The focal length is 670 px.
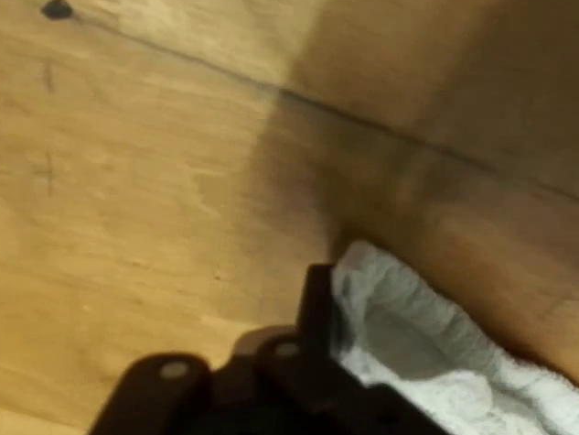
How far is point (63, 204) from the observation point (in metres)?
0.171

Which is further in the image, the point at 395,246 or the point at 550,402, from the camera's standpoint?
the point at 550,402

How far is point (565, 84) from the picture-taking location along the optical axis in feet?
0.414

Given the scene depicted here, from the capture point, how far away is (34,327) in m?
0.205

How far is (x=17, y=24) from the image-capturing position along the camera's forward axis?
13.9 cm

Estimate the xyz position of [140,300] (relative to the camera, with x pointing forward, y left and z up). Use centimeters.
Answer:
(19.0, 4.0, -2.3)

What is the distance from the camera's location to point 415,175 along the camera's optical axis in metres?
0.147

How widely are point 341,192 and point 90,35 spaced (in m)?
0.062

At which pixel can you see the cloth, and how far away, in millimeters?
[458,401], 180 millimeters

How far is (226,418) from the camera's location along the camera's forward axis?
11.4 centimetres

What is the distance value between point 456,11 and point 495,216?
5.1 cm

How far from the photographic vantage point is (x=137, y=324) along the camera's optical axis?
0.649 ft

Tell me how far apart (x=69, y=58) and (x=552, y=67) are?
9.7 centimetres

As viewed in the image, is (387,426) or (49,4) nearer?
(387,426)

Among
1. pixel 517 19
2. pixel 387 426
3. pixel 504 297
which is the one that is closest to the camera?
pixel 387 426

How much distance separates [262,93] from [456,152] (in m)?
0.043

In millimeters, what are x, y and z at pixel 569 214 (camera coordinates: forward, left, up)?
(147, -64, 1)

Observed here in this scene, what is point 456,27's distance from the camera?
0.123m
